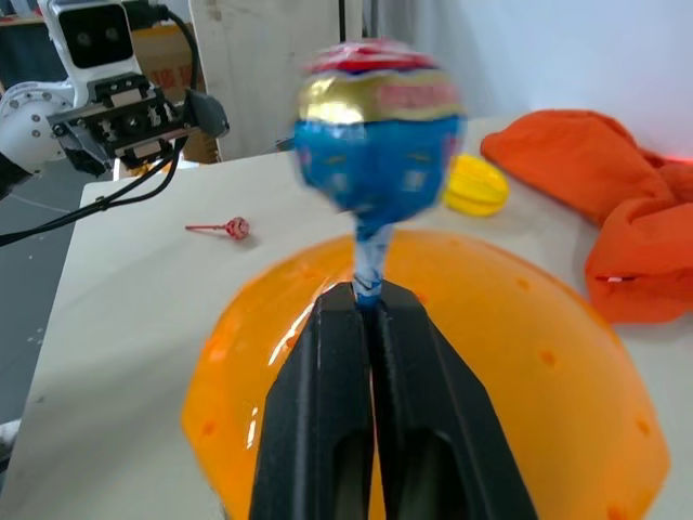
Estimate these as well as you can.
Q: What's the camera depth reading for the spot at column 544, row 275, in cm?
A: 16.7 centimetres
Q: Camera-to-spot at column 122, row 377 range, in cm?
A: 34.8 centimetres
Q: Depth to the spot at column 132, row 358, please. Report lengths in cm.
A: 36.3 centimetres
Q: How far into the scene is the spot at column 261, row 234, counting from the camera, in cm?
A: 48.5 centimetres
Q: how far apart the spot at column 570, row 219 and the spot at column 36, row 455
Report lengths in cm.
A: 58.0 centimetres
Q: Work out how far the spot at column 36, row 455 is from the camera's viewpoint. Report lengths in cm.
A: 30.0 centimetres
